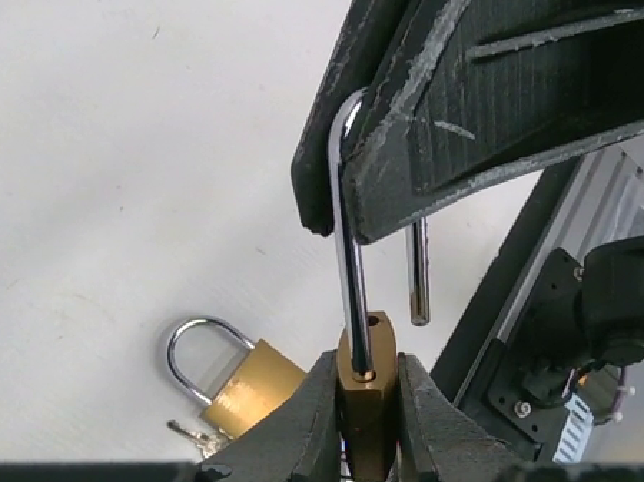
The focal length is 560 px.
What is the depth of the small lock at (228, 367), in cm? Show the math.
Real size: about 5.4 cm
Endpoints: (202, 402), (250, 340)
Apparent size = sqrt((250 - 202)^2 + (402 - 340)^2) = 78 px
Distance from the camera = focal length * real size / apparent size = 560 * 5.4 / 78 = 38.8 cm
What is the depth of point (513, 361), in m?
0.496
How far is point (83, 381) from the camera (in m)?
0.344
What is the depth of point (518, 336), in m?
0.507
